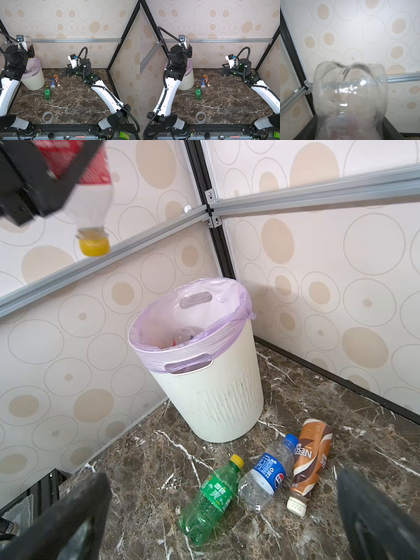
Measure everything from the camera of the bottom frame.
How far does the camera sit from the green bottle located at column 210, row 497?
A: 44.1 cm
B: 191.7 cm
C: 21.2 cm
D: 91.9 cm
A: 44.1 cm
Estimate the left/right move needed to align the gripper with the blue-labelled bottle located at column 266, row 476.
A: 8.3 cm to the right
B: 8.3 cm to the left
A: 8.3 cm to the right
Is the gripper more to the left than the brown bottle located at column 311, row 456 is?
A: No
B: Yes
B: Yes
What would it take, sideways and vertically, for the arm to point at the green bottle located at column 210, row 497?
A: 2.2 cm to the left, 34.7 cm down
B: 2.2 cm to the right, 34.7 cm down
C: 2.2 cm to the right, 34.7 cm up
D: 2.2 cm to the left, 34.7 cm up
A: 2.2 cm to the left, 34.7 cm down
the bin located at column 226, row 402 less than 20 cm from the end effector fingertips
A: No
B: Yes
A: No
